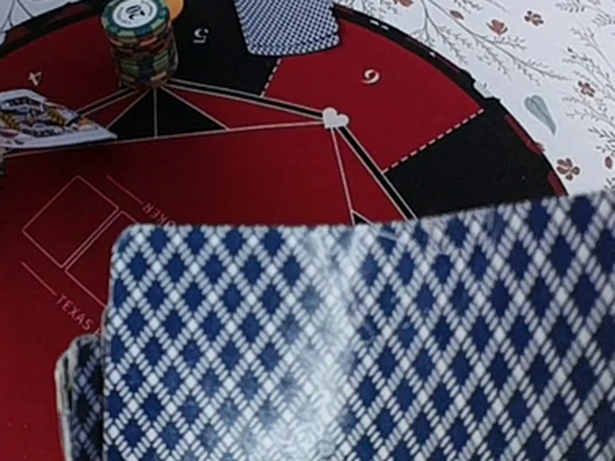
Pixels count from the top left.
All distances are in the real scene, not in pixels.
Any idea how far the point at (18,77) is from the point at (49,80)? approx 25 millimeters
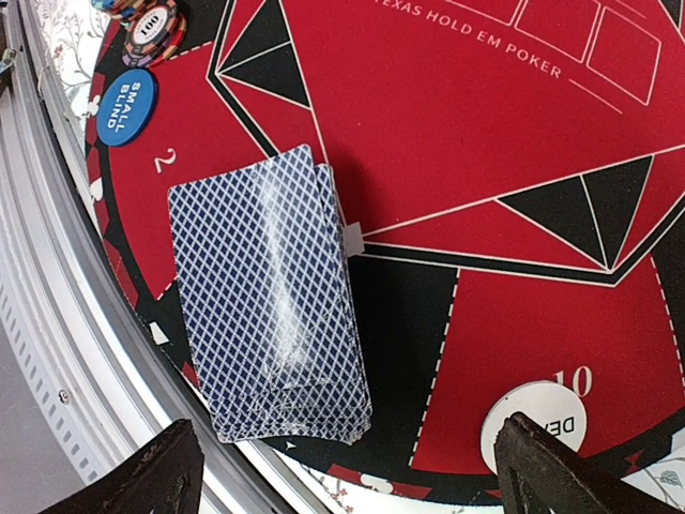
Any idea how far the point at (54,293) is from the point at (459,372)? approx 247 millimeters
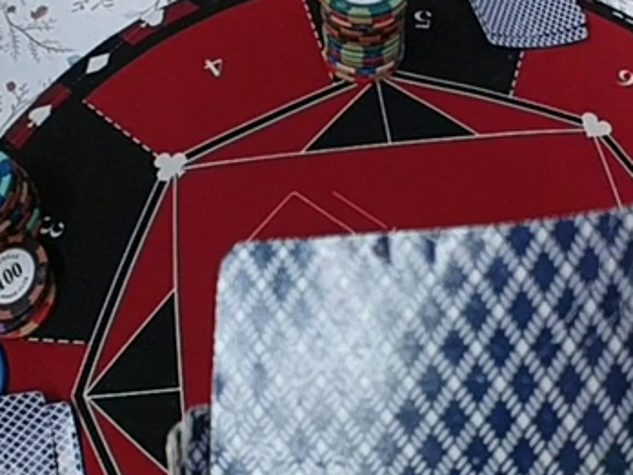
Any idea how far the point at (506,6) is from the point at (257,124)? approx 155 millimeters
